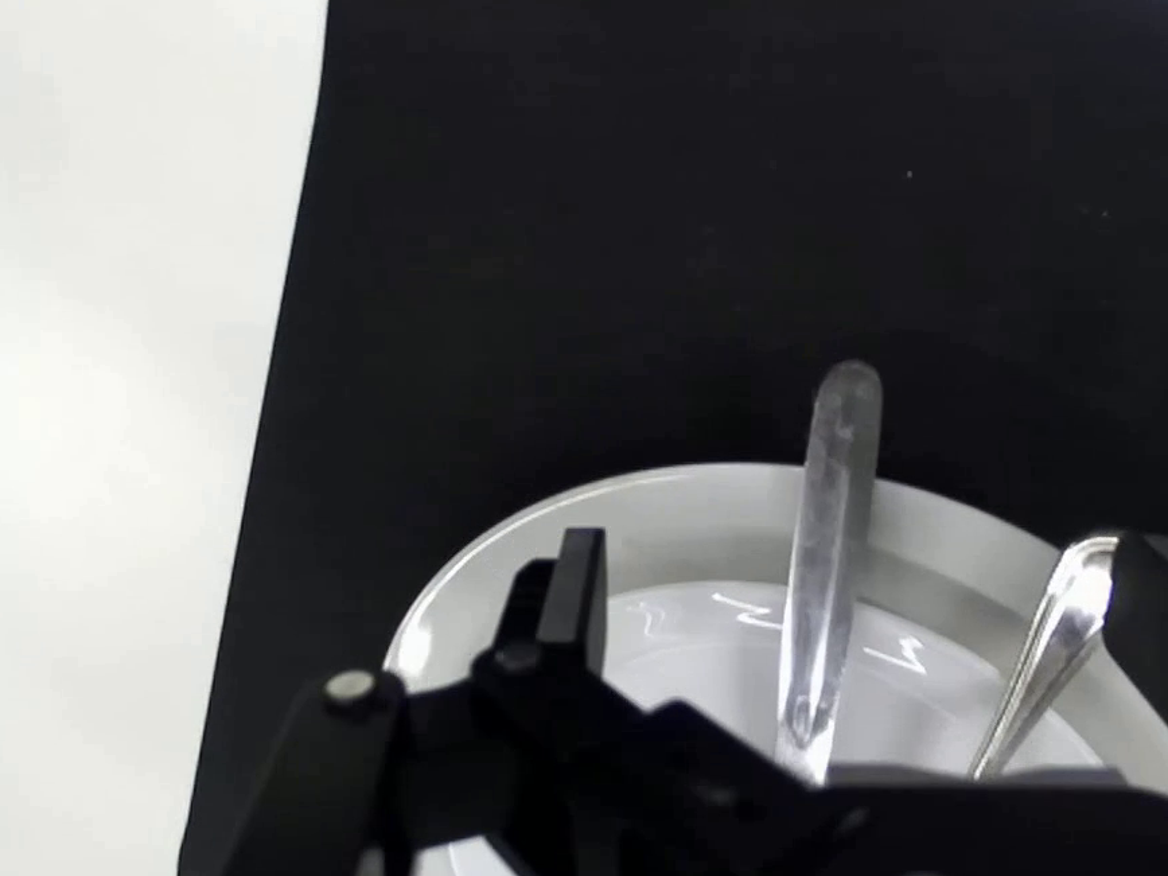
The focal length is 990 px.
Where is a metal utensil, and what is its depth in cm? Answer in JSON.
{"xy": [826, 560], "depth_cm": 22.3}
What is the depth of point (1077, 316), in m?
0.209
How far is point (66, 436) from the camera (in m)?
0.314
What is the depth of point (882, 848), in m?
0.082
